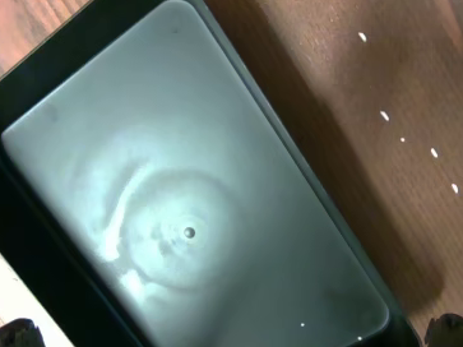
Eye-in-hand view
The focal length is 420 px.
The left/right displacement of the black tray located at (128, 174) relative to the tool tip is 0.067 m to the left.
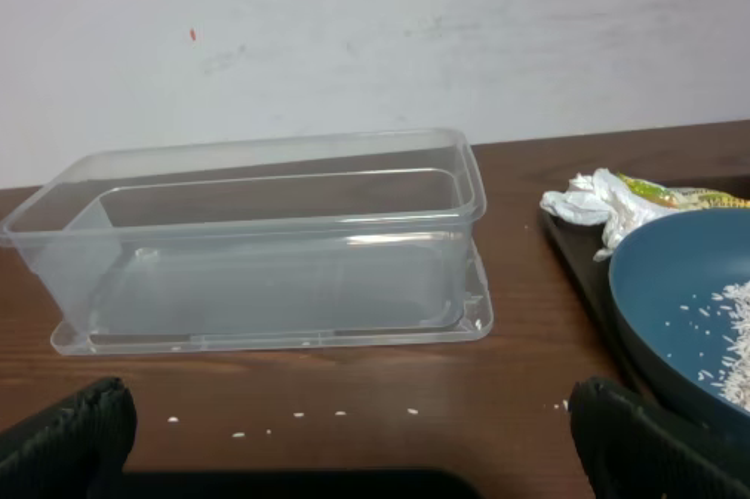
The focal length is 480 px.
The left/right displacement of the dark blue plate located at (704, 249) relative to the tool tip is 0.249 m to the right.
